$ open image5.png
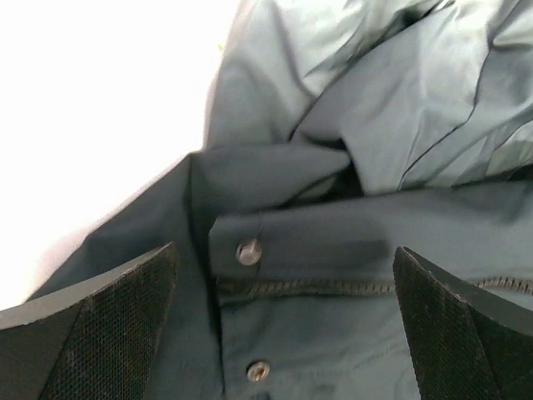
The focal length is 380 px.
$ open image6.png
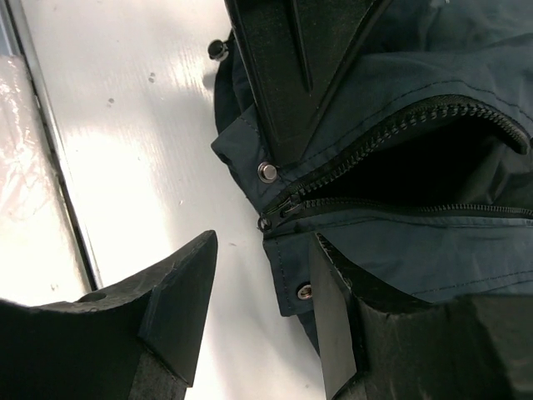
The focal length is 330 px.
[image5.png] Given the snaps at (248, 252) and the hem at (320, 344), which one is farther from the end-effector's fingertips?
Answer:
The hem
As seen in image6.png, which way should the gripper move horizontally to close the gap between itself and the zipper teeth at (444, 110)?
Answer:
Right
